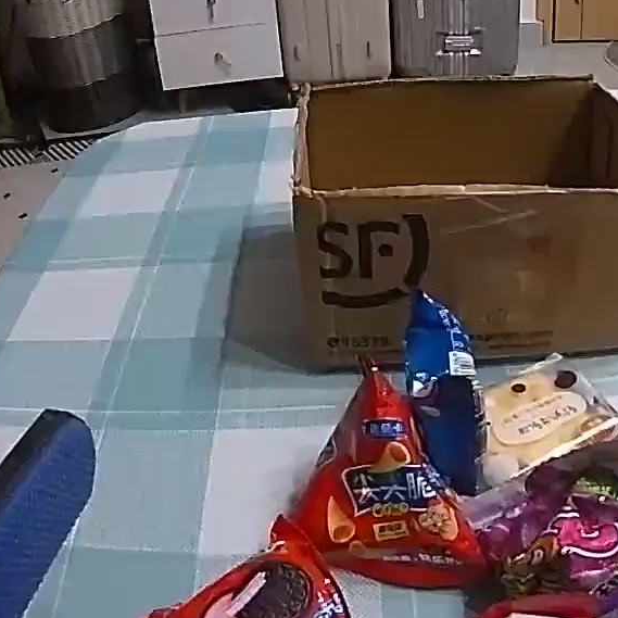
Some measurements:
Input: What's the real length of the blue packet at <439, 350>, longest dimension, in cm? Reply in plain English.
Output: Tip to tip, the blue packet at <439, 350> measures about 8.9 cm.
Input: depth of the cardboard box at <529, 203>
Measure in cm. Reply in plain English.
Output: Relative to the camera, the cardboard box at <529, 203> sits at a depth of 29.5 cm.
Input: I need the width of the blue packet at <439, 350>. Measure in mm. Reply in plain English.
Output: The real-world width of the blue packet at <439, 350> is close to 26 mm.
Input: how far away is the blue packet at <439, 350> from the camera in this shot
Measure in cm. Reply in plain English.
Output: From the lens, the blue packet at <439, 350> is about 27.4 cm away.
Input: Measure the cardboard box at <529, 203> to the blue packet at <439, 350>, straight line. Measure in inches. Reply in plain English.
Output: The vector from the cardboard box at <529, 203> to the blue packet at <439, 350> has a length of 3.1 in.
